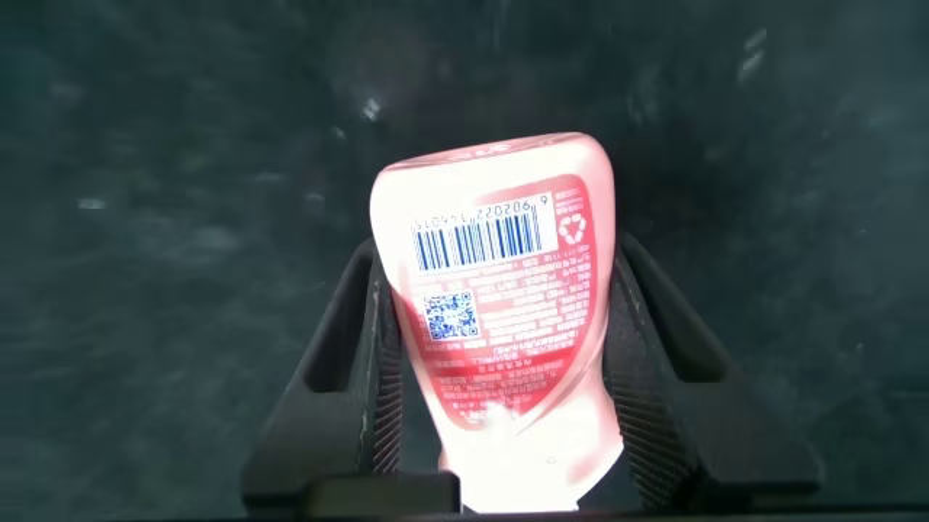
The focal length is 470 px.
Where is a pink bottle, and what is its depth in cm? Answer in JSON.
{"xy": [495, 210], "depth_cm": 9.6}
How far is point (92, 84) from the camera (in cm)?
11.9
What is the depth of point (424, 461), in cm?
15.1
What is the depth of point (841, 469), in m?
0.159
